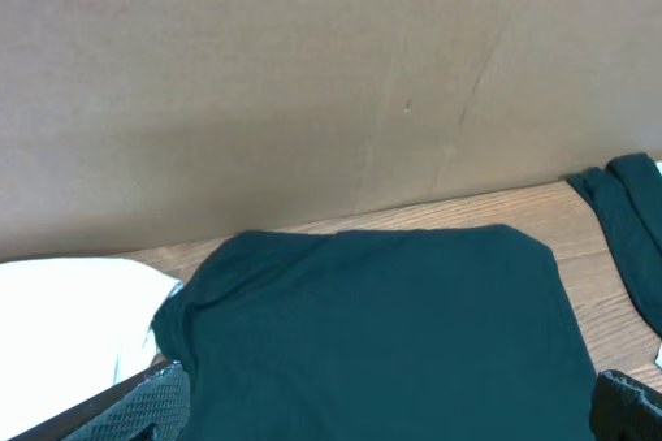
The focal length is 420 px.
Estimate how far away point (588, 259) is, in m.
0.770
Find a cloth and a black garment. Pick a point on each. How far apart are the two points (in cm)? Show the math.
Cloth: at (66, 310), depth ≈ 47.8 cm
Black garment: at (379, 349), depth ≈ 60.7 cm
Gap across the image ≈ 36.1 cm
Depth gap = 60.7 − 47.8 = 12.9 cm
Distance = √(gap across the image² + depth gap²) = √(36.1² + 12.9²) = 38.3 cm
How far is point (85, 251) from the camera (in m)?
0.580
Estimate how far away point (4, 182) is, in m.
0.438
